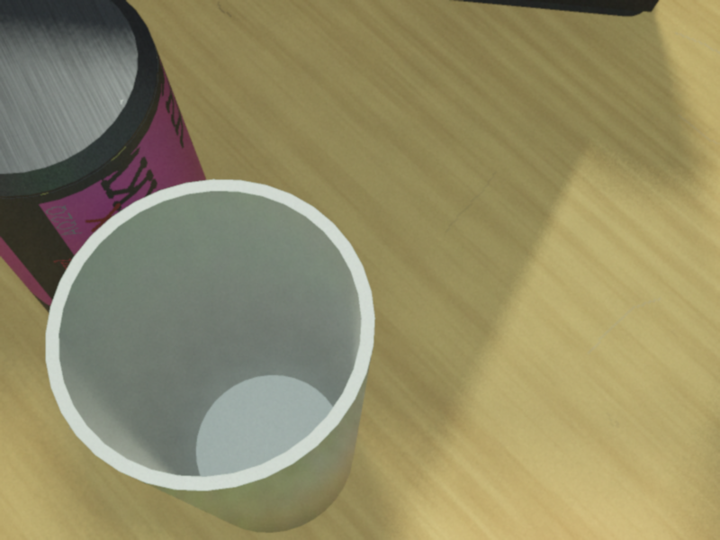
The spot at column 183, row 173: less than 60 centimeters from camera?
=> yep
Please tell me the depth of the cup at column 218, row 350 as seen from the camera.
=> 34.3 centimeters
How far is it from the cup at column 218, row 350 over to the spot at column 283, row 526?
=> 5.6 centimeters
